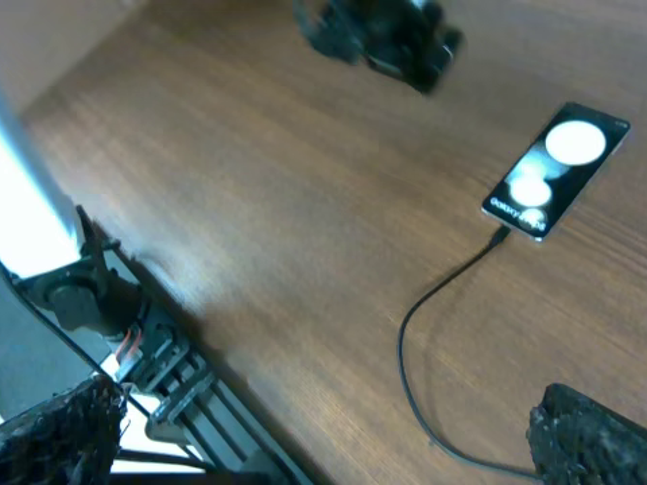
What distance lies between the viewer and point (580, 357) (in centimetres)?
36.5

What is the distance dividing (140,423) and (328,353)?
0.674 feet

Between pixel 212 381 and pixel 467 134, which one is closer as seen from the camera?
pixel 212 381

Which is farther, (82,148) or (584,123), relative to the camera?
(82,148)

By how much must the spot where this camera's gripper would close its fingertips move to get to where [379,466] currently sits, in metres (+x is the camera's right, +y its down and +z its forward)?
(0.047, 0.158, 0.278)

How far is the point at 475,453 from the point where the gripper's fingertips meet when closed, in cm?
32.0

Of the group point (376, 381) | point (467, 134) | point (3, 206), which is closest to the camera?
point (3, 206)

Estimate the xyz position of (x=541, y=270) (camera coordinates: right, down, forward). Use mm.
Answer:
(205, 26, 407)

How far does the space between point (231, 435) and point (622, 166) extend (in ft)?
1.518

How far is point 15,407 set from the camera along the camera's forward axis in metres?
0.519

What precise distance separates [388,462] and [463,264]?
195mm

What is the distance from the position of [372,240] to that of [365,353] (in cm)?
12.2

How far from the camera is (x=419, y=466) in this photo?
1.194ft

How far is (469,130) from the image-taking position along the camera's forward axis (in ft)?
1.653

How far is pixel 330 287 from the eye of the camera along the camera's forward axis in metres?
0.464

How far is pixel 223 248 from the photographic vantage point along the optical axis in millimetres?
531

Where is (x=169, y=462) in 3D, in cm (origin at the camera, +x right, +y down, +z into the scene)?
(-14.8, 21.2, 42.1)

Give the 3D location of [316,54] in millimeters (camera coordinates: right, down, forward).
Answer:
(-11, -279, 646)

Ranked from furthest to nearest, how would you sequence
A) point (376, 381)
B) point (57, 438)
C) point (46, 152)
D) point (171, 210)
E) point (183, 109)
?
point (46, 152) → point (183, 109) → point (171, 210) → point (376, 381) → point (57, 438)

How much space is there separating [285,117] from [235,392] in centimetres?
36.2

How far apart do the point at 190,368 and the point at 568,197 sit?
0.418 meters

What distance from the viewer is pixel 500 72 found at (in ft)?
1.736

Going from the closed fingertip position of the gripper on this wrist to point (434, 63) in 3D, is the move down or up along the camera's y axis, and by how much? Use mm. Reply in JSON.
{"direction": "up", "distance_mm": 195}

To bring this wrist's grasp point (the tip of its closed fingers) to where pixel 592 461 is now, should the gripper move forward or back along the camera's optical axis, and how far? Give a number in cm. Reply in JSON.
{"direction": "back", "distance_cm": 1.9}

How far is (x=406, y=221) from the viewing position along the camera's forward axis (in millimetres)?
473

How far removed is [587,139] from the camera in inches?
17.70

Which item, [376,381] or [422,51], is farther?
[376,381]
